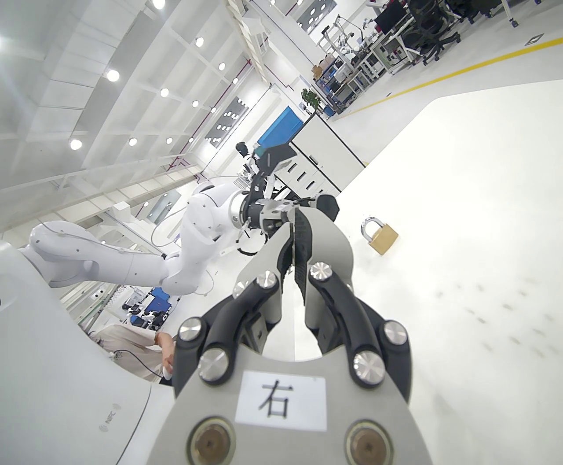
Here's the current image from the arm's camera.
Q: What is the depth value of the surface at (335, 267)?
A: The distance from the camera to the surface at (335, 267) comes out to 9.6 cm.
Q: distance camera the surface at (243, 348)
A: The surface at (243, 348) has a depth from the camera of 6.3 cm.
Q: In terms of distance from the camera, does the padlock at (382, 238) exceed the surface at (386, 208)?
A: No
